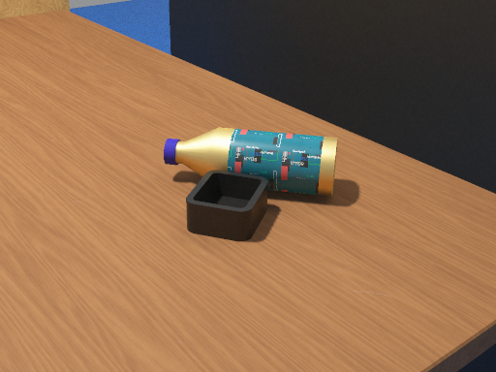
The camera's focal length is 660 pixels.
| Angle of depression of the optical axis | 28 deg |
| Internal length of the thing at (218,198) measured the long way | 66 mm |
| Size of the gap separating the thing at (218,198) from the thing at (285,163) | 6 mm |
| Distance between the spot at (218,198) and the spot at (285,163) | 82 mm |
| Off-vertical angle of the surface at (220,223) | 0 deg |
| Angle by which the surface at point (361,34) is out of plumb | 0 deg |
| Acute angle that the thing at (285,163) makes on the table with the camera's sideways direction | 10 deg |
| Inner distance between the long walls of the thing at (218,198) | 56 mm |
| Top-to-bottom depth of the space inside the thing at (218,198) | 28 mm |
